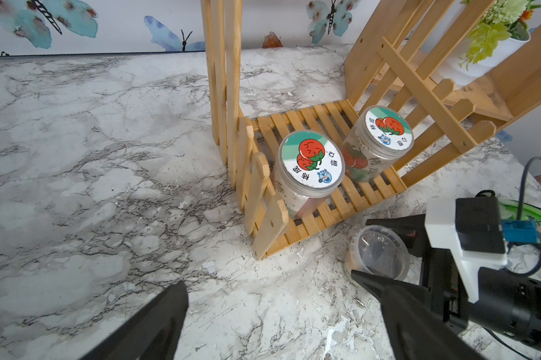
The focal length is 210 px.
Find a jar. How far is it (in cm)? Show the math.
Location: (309, 170)
Edges: (278, 148), (328, 195)
Size in pixels = √((328 - 278)² + (195 - 148)²) = 69 px
Actual size ≈ 7.5 cm
Distance from the camera = focal length · actual size / size in pixels = 210 · 7.5 / 69 = 22.8 cm
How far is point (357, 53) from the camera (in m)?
0.479
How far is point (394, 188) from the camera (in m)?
0.371
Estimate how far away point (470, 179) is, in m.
0.463
